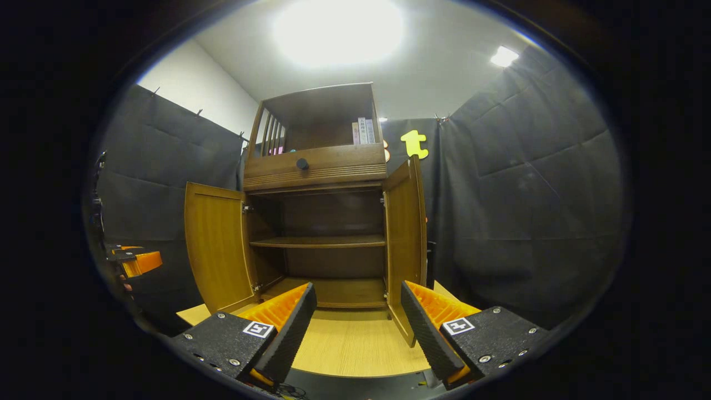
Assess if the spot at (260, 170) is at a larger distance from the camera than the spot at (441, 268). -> No.
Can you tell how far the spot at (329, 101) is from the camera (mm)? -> 763 mm.
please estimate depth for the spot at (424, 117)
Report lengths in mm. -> 1512 mm.
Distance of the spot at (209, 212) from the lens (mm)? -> 434 mm.
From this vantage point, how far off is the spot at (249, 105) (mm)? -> 1755 mm.
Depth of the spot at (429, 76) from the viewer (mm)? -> 1459 mm.
